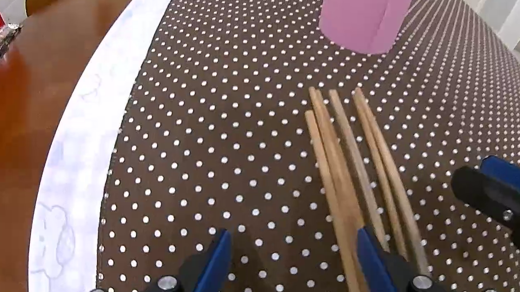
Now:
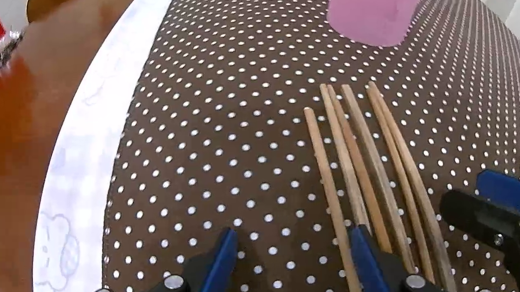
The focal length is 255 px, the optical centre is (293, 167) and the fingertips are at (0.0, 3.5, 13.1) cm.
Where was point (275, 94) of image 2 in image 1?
[266, 97]
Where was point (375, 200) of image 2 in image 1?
[356, 198]
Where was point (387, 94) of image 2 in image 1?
[372, 100]
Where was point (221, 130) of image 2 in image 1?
[213, 129]
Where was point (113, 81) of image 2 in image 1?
[111, 78]
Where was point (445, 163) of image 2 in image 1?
[425, 166]
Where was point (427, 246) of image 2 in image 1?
[405, 245]
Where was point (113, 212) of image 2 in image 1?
[109, 204]
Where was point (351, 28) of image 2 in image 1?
[341, 35]
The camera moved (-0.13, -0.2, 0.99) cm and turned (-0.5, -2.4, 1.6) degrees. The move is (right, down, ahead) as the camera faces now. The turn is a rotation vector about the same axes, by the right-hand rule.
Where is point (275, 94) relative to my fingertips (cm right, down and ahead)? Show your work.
In image 1: (266, 97)
Lens distortion: small
Without the rotation = (266, 97) rotated by (0.5, 2.4, -1.6) degrees = (275, 95)
Parallax in y = 95 - 94 = 1 px, too small to triangulate
Depth by eye ~ 16.3 cm
Right of the camera = (x - centre x) * depth / focal length = (275 - 293) * 16.3 / 255 = -1.2 cm
Down from the camera = (y - centre y) * depth / focal length = (94 - 167) * 16.3 / 255 = -4.7 cm
Offset = (right, down, depth) - fingertips = (-1.2, -4.7, 16.3) - (0.0, 3.5, 13.1) = (-1.2, -8.2, 3.2) cm
Between the fingers? no
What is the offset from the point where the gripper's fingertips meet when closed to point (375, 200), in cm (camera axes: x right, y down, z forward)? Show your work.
In image 1: (356, 198)
Lens distortion: small
Without the rotation = (356, 198) rotated by (0.5, 2.4, -1.6) degrees = (368, 194)
Parallax in x = 368 - 375 = -7 px, too small to triangulate
Depth by eye ~ 12.8 cm
Right of the camera ~ 4.3 cm
Down from the camera ~ 1.8 cm
Offset = (right, down, depth) - fingertips = (4.3, 1.8, 12.8) - (0.0, 3.5, 13.1) = (4.3, -1.7, -0.3) cm
Between the fingers? maybe
